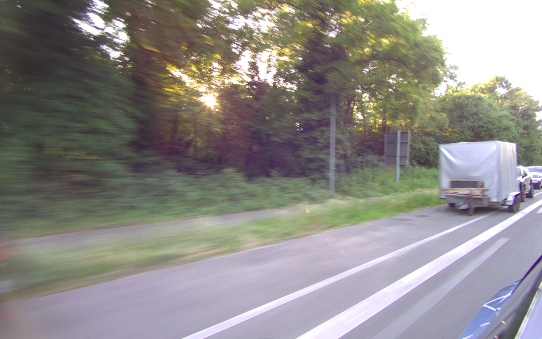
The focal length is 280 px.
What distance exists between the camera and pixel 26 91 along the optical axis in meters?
7.89

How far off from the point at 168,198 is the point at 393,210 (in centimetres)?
785

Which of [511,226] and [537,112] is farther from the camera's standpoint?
[537,112]

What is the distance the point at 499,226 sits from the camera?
7252mm

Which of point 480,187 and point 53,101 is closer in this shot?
point 53,101

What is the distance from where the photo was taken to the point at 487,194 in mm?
9325

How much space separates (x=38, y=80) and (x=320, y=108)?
39.1ft

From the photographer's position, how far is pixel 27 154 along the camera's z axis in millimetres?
7316

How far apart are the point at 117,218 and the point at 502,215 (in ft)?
39.3

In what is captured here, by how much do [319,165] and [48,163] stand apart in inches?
467

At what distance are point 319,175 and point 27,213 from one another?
12.5m

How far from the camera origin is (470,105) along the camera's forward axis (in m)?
32.1

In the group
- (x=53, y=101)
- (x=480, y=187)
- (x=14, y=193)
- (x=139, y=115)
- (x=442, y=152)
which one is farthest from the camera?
(x=139, y=115)

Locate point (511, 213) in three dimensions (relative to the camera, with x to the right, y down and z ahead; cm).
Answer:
(811, 152, 933)

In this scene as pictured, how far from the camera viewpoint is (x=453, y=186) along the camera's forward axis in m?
10.1

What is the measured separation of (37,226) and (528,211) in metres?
15.1

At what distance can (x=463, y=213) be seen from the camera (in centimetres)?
935

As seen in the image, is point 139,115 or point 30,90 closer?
point 30,90

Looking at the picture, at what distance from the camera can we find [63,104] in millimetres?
7938

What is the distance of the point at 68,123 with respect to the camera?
8057mm

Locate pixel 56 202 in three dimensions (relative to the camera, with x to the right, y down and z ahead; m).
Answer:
(-5.73, 0.95, 7.61)

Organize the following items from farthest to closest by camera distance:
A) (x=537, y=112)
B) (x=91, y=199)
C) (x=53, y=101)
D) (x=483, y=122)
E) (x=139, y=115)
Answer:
(x=537, y=112) > (x=483, y=122) > (x=139, y=115) > (x=91, y=199) > (x=53, y=101)

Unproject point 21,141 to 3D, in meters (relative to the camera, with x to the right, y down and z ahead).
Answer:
(-6.31, -0.60, 7.20)
